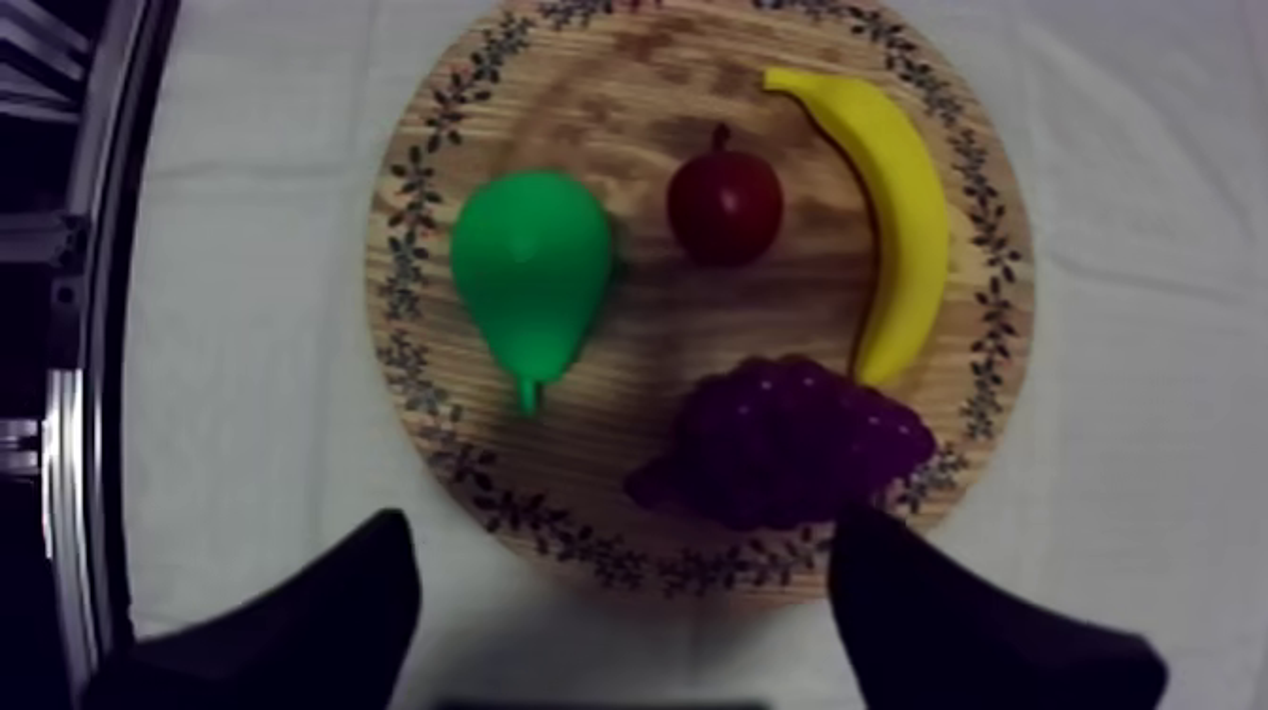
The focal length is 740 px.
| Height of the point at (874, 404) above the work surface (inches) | 1.5 |
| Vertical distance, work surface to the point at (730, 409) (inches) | 1.7 |
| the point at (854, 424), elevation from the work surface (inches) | 1.8 |
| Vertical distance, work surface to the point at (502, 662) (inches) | 0.0 |
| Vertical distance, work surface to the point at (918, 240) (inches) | 1.2 |
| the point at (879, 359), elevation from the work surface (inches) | 0.9 |
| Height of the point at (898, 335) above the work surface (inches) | 1.1 |
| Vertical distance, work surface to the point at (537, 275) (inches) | 2.0 |
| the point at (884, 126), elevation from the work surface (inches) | 1.1 |
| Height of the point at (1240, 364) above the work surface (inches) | 0.0 |
